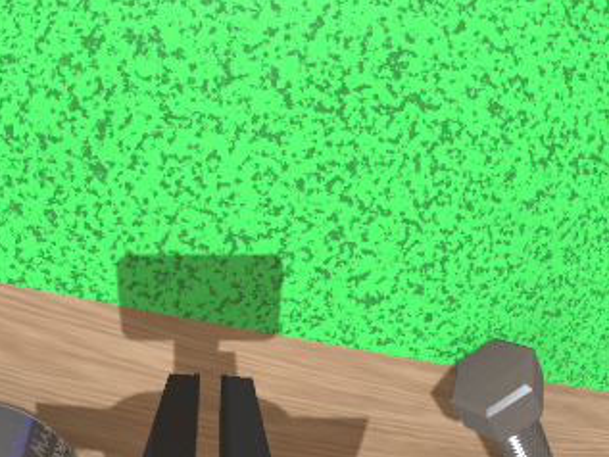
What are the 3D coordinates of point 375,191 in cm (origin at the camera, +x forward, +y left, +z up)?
(15.1, -2.2, 1.2)

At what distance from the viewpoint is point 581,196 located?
0.161 metres

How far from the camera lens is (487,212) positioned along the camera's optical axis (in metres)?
0.159

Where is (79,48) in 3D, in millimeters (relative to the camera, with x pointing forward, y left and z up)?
(124, 60, 52)

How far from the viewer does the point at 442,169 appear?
152mm

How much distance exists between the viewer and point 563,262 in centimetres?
17.0

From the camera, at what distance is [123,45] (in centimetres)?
12.6

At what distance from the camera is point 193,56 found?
0.130 metres

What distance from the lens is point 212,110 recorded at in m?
0.136

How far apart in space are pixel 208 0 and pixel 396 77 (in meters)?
0.056

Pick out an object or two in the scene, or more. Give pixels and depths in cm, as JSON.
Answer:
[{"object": "bolt", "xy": [508, 406], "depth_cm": 15.0}]

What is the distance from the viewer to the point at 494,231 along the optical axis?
0.162m
